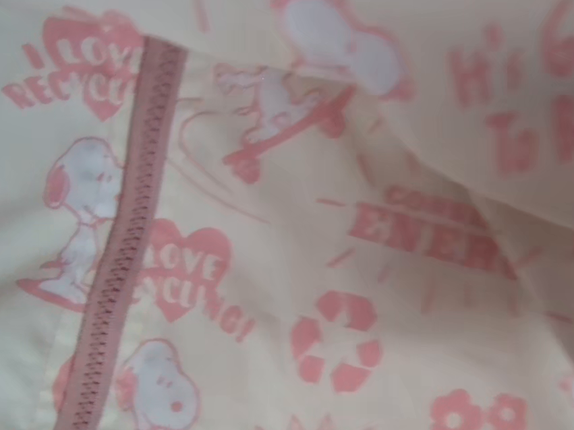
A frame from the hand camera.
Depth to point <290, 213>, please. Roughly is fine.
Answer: 0.15 m
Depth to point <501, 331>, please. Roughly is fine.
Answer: 0.13 m
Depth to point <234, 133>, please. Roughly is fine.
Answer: 0.15 m
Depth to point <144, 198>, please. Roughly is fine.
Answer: 0.16 m
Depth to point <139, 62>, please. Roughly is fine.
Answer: 0.16 m
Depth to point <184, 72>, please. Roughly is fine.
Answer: 0.16 m
